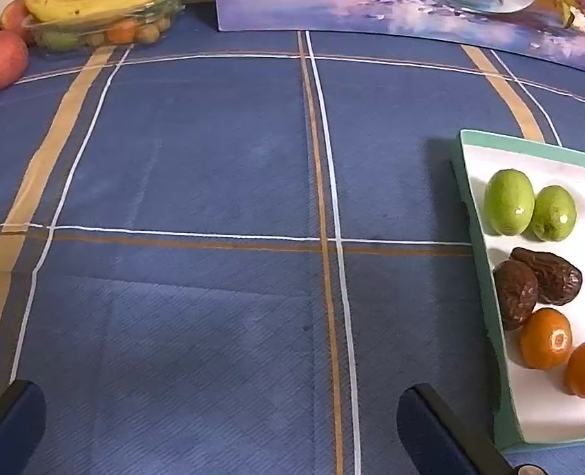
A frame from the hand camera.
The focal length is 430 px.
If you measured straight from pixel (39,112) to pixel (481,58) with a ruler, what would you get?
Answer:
About 49.0 centimetres, straight-line.
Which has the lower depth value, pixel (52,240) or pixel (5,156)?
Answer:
Pixel (52,240) is in front.
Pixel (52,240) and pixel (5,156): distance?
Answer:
Somewhere around 12.8 centimetres.
